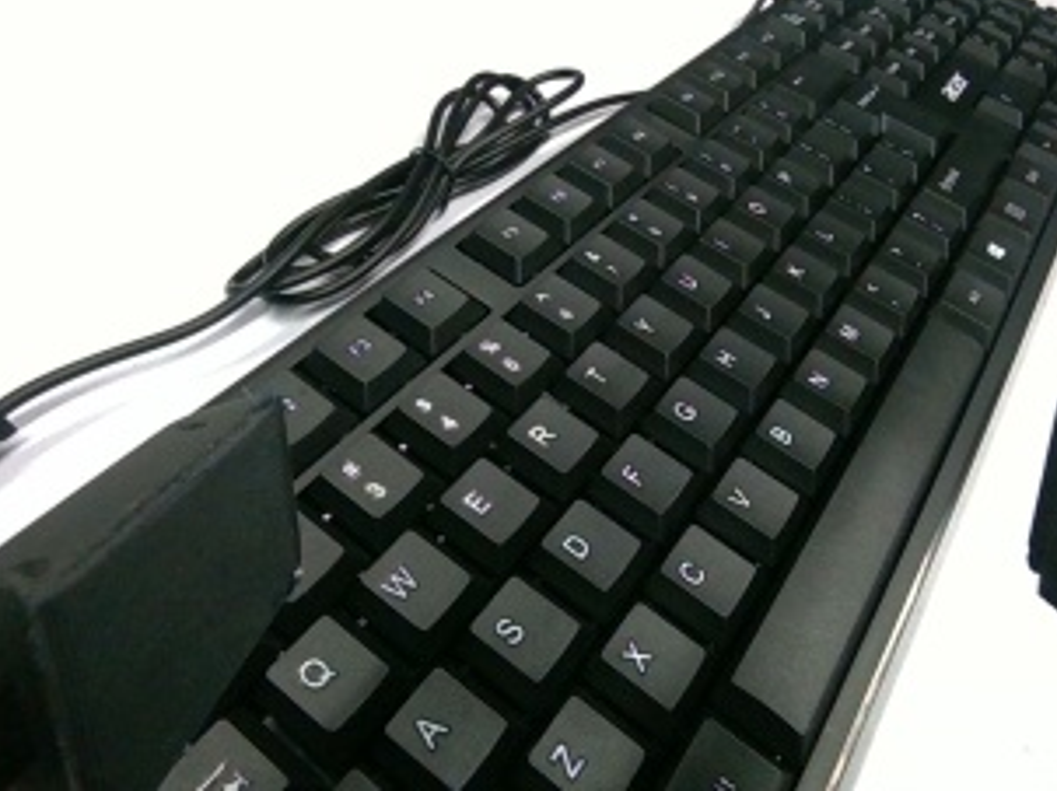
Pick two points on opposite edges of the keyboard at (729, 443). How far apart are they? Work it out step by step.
Actual size ≈ 13.0 cm
Edges: (361, 294), (939, 528)
Apparent size = sqrt((939 - 361)^2 + (528 - 294)^2) = 624 px
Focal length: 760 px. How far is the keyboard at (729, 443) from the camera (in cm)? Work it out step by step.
Distance from the camera = focal length * actual size / apparent size = 760 * 13.0 / 624 = 15.8 cm
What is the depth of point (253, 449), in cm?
8.1
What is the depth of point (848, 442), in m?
0.165
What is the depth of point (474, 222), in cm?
18.5
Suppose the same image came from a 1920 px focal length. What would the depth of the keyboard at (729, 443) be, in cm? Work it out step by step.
Distance from the camera = focal length * actual size / apparent size = 1920 * 13.0 / 624 = 40.0 cm
